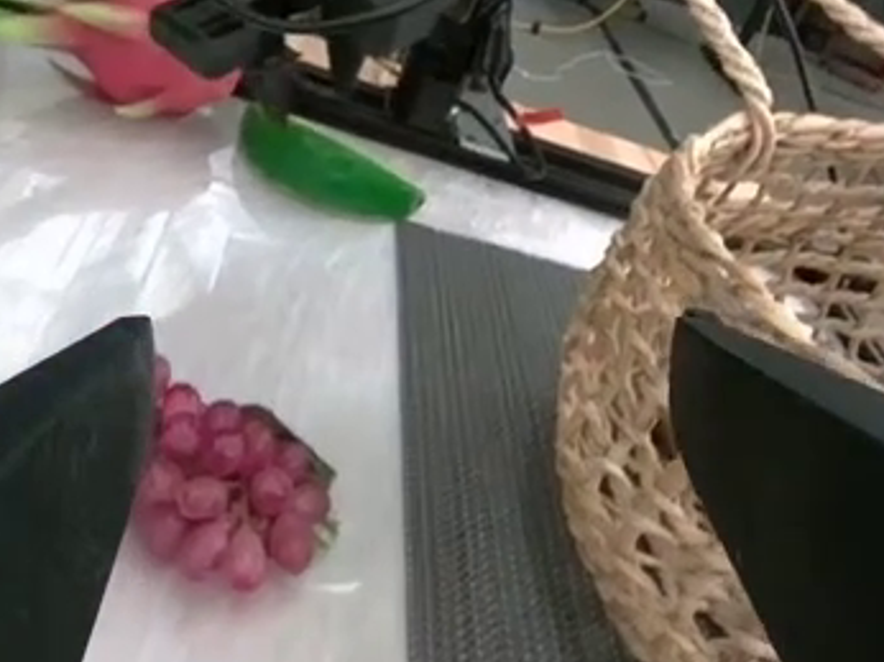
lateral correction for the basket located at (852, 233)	right
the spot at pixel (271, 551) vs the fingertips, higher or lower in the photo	lower
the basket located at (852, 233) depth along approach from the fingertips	32.8cm
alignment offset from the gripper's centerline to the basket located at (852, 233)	right 26.5cm; down 11.0cm
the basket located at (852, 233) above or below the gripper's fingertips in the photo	above
